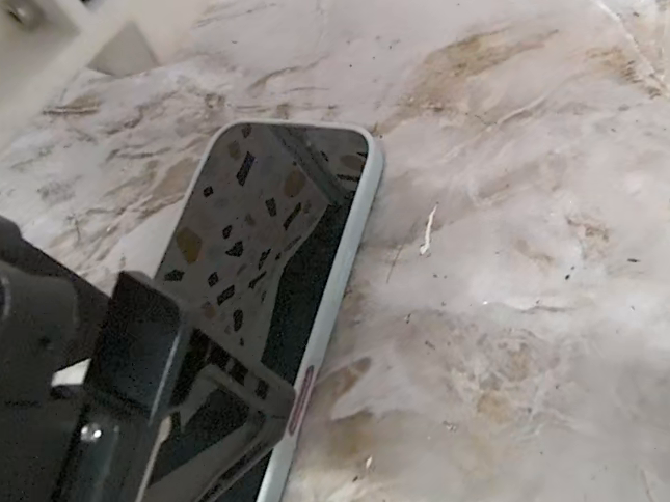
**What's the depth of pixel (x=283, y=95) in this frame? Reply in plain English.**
Around 31.0 centimeters.

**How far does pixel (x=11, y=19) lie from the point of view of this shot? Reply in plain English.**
I'd say 15.6 centimeters.

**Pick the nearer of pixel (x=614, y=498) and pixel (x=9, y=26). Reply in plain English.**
Pixel (x=9, y=26) is in front.

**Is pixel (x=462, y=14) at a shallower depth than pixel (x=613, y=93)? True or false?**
false

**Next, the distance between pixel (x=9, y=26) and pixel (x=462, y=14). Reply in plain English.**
It's about 18.5 centimeters.

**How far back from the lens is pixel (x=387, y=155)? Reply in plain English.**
Roughly 27.5 centimeters.

